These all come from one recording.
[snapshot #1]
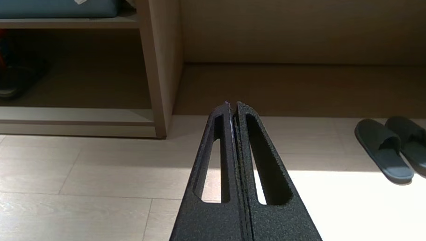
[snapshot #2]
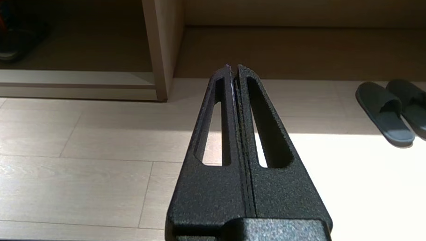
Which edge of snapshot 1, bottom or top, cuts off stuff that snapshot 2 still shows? bottom
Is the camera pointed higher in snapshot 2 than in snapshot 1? no
